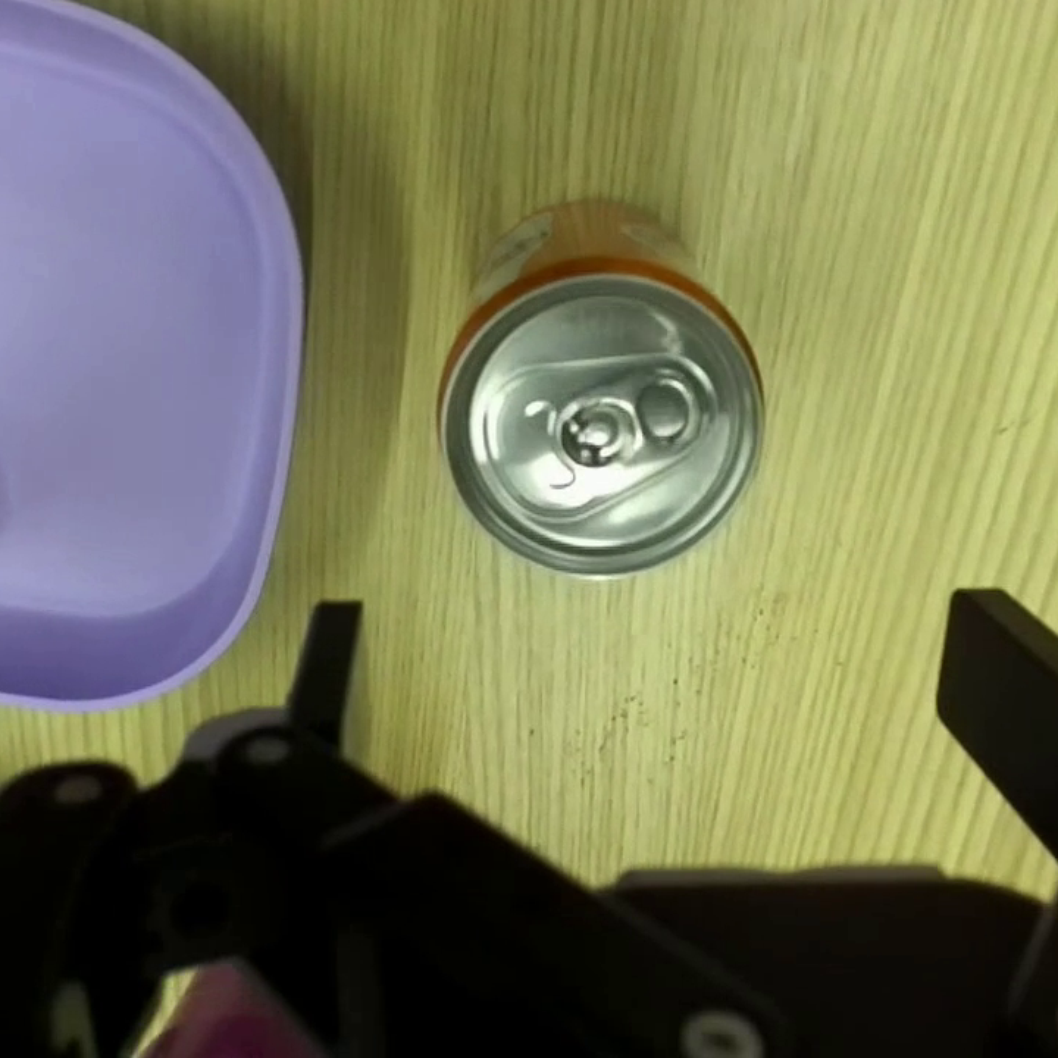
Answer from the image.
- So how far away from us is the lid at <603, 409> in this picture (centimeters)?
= 17.9
